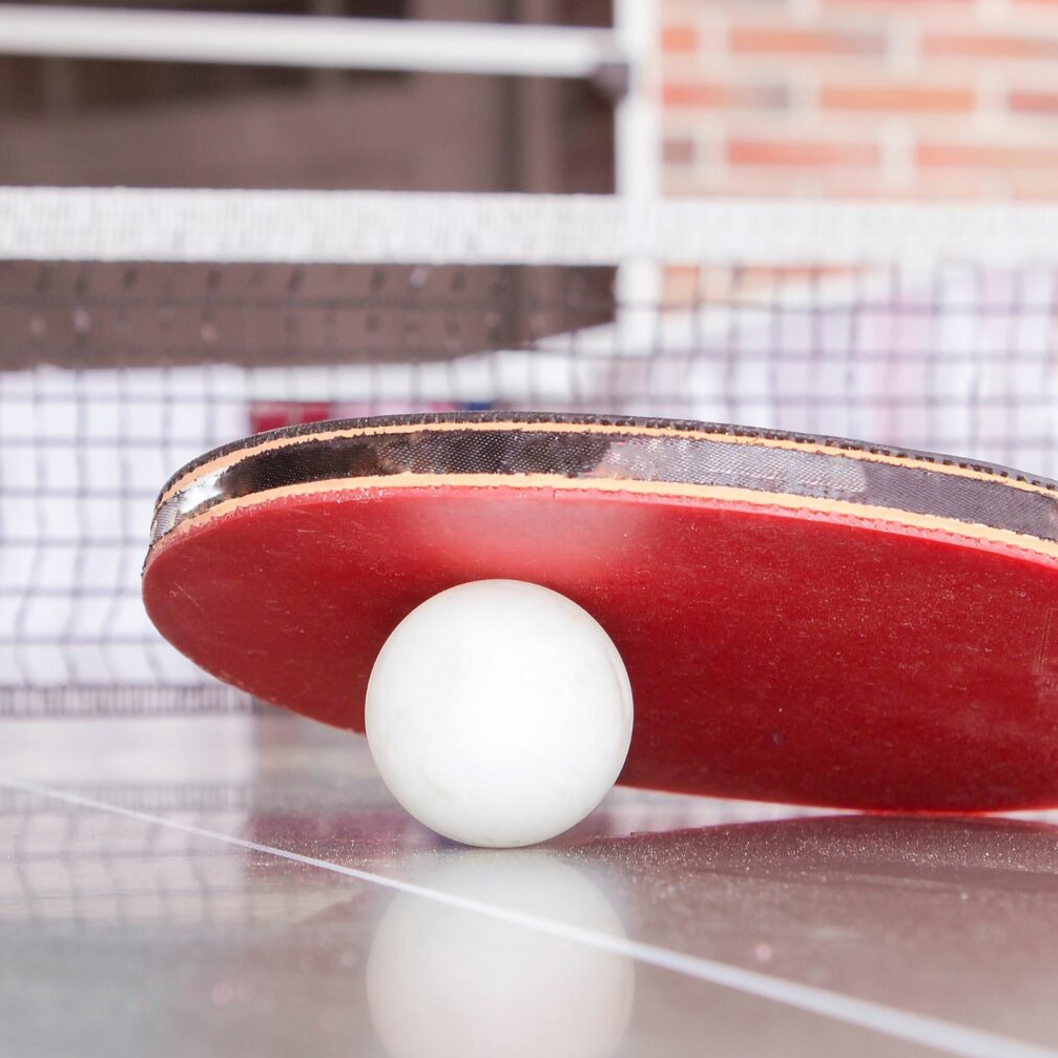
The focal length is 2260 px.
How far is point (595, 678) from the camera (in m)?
0.337
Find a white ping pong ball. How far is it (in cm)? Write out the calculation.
Location: (499, 714)
Opposite edges: (414, 609), (584, 817)
Span in the image = √((584 - 414)² + (817 - 609)²) = 269 px
True span ≈ 4.0 cm
Depth = focal length × true span / span in the image = 2260 × 4.0 / 269 = 33.6 cm
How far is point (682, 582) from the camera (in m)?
0.332
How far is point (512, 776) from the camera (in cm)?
33.6
